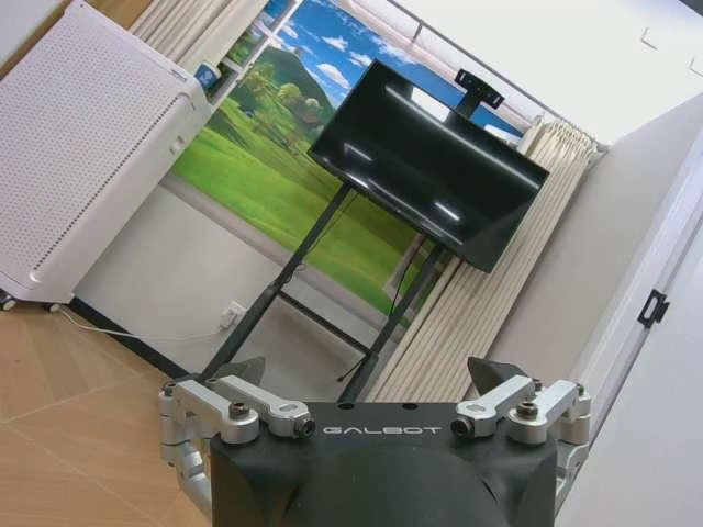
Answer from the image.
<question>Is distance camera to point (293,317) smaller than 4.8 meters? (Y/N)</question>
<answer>Y.</answer>
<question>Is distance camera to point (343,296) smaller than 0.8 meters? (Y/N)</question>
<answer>N.</answer>
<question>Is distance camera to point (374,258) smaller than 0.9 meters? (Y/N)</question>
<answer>N.</answer>
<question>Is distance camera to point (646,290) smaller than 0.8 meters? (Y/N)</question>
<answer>N.</answer>
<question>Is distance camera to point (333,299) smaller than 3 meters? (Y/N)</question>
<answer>Y.</answer>
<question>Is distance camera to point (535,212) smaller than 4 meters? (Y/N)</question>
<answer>Y.</answer>
